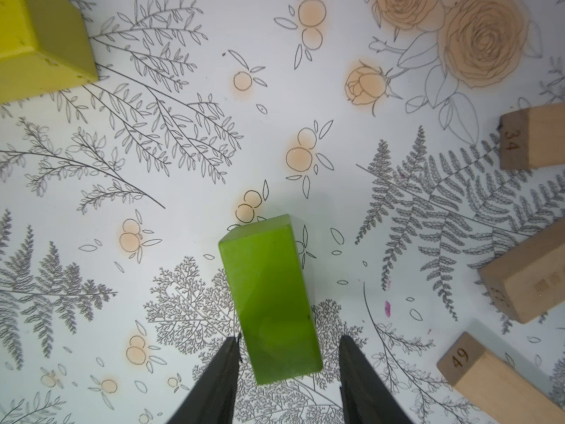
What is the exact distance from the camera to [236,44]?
113 millimetres

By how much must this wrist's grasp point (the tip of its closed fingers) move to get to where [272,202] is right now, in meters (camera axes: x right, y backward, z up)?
(-0.007, -0.026, 0.055)

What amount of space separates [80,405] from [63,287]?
0.216 ft

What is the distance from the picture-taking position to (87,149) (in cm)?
11.9

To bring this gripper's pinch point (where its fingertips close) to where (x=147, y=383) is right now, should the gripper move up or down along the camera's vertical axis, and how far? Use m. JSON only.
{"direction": "down", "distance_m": 0.038}

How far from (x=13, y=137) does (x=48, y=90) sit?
0.03 m

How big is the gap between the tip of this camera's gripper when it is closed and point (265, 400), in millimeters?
63

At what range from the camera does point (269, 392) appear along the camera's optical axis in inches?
5.26

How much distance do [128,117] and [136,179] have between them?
0.092 ft

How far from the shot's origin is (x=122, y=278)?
12.6cm

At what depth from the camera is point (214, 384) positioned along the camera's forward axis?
68 millimetres

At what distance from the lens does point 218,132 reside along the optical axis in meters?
0.12

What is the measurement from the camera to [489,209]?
12.1cm

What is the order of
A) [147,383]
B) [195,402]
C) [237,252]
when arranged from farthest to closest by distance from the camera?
[147,383] → [237,252] → [195,402]

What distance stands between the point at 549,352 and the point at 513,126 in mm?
120

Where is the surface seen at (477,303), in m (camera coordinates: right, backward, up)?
(0.106, -0.127, -0.046)

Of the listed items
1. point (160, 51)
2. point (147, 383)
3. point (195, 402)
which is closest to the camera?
point (195, 402)

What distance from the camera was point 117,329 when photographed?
13.0cm

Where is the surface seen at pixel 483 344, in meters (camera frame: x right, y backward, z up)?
(0.111, -0.129, -0.068)

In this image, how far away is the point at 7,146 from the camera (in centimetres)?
11.9

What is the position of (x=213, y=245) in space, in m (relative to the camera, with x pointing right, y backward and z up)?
(-0.036, -0.124, -0.016)

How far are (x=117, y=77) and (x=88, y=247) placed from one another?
3.19 inches

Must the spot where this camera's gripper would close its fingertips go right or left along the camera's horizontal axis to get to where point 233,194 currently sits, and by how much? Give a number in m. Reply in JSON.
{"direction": "left", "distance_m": 0.027}

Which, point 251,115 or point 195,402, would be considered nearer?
point 195,402

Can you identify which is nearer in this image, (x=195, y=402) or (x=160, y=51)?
(x=195, y=402)

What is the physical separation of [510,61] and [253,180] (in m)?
0.14
